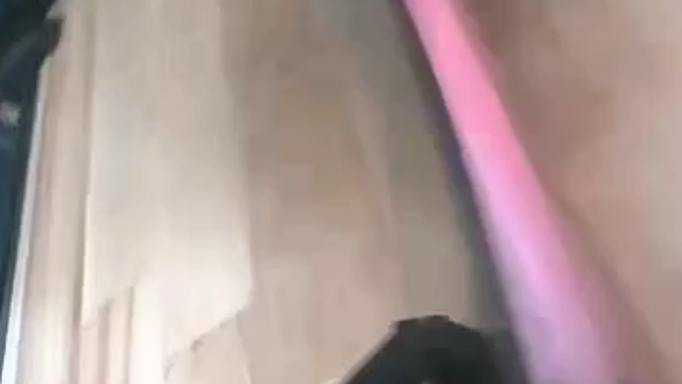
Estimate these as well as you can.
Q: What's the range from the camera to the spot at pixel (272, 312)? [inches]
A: The camera is 6.7 inches from the spot at pixel (272, 312).
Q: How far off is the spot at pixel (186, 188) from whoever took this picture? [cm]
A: The spot at pixel (186, 188) sits about 22.7 centimetres away.
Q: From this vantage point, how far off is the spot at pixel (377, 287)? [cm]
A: Somewhere near 14.9 centimetres.
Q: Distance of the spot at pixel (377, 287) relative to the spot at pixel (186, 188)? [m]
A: roughly 0.103 metres
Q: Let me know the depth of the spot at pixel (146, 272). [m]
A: It's about 0.221 metres away.
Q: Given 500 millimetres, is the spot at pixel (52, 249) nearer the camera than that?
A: Yes.
